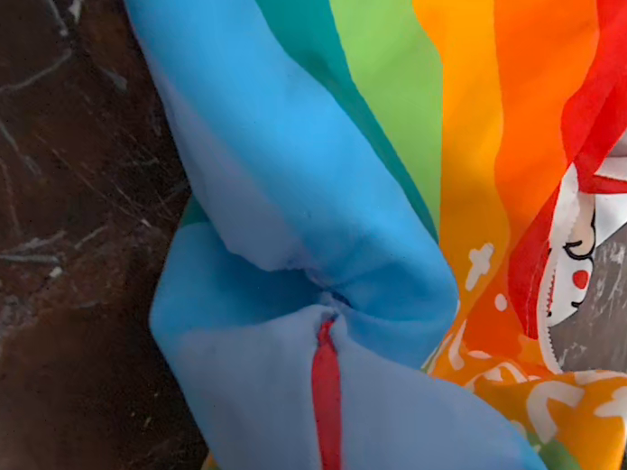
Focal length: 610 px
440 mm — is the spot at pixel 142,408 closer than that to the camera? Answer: Yes
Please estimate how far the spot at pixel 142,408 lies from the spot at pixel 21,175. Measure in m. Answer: Looks like 0.068 m.
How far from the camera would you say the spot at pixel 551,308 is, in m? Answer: Maybe 0.369 m.
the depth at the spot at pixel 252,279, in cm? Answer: Its depth is about 17.1 cm.
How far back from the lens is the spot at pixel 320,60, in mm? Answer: Around 186 mm.
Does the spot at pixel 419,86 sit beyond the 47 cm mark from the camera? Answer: No
